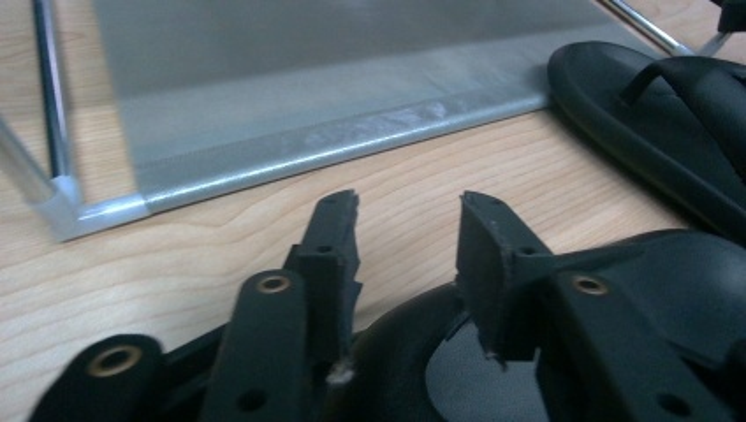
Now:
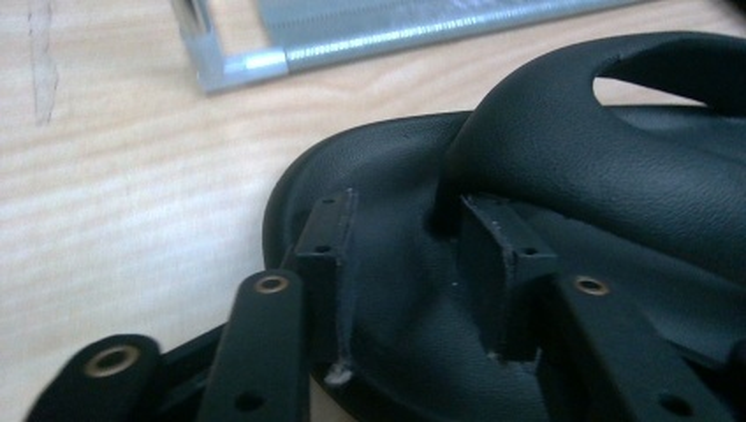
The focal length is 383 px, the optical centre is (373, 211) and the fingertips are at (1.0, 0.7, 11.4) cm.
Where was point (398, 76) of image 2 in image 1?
[262, 209]
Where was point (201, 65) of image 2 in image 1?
[49, 221]
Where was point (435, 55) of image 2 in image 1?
[300, 184]
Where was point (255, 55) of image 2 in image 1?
[112, 202]
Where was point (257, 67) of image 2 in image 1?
[115, 212]
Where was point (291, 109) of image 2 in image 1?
[151, 250]
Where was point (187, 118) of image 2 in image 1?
[36, 266]
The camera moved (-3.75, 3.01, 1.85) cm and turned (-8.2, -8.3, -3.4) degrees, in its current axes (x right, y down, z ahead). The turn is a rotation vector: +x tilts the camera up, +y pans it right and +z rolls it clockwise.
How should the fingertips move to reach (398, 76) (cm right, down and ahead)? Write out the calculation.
Same point in image 1: (262, 209)
Lens distortion: small
Corrected for the turn = (262, 209) rotated by (8.2, 8.3, 3.4) degrees = (321, 150)
Disparity in x = 321 - 398 = -77 px
Pixels from centre = 321 - 373 = -52 px
Depth = (focal length * move right - pixels from centre * move ahead) / disparity = (383 * (-3.75) - (-52) * 1.85) / (-77) = (-1436.25 - (-96.2)) / (-77) = -1340.05 / (-77) = 17.4 cm
Right of the camera = (x - centre x) * depth / focal length = (398 - 373) * 17.4 / 383 = 1.1 cm
Down from the camera = (y - centre y) * depth / focal length = (76 - 211) * 17.4 / 383 = -6.1 cm
From the fingertips = (right, down, depth) - fingertips = (1.1, -6.1, 17.4) - (1.0, 0.7, 11.4) = (0.1, -6.8, 6.0) cm
Would closing now pinch that exact spot? no
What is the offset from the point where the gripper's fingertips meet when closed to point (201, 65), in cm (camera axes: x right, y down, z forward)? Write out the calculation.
Same point in image 1: (49, 221)
Lens distortion: small
Corrected for the turn = (49, 221) rotated by (8.2, 8.3, 3.4) degrees = (133, 152)
Disparity in y = 152 - 65 = 87 px
Pixels from centre = 152 - 211 = -59 px
Depth = (focal length * move down - pixels from centre * move ahead) / disparity = (383 * 3.01 - (-59) * 1.85) / 87 = (1152.83 - (-109.15)) / 87 = 1261.98 / 87 = 14.5 cm
Right of the camera = (x - centre x) * depth / focal length = (201 - 373) * 14.5 / 383 = -6.5 cm
Down from the camera = (y - centre y) * depth / focal length = (65 - 211) * 14.5 / 383 = -5.5 cm
From the fingertips = (right, down, depth) - fingertips = (-6.5, -5.5, 14.5) - (1.0, 0.7, 11.4) = (-7.5, -6.2, 3.1) cm
Would closing now pinch that exact spot? no
